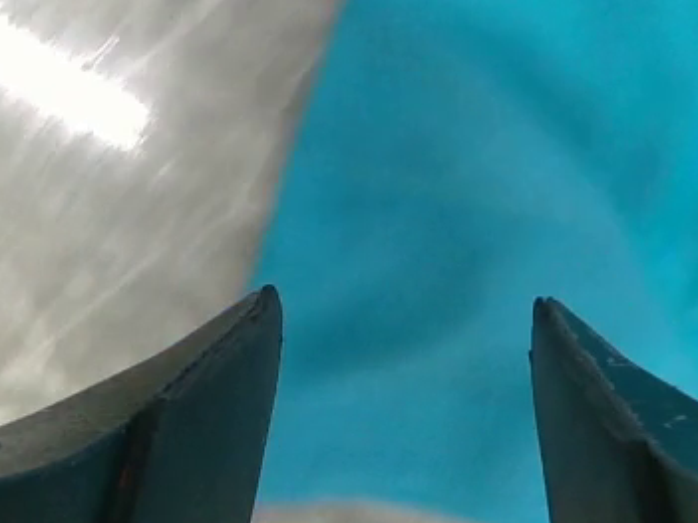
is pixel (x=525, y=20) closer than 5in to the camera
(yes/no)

No.

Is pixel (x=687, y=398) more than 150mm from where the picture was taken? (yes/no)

No.

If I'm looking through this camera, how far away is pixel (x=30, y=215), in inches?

I'd say 7.4in.

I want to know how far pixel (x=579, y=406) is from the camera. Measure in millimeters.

100mm.

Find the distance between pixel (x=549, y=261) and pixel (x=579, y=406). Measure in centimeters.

It's about 11.0cm.

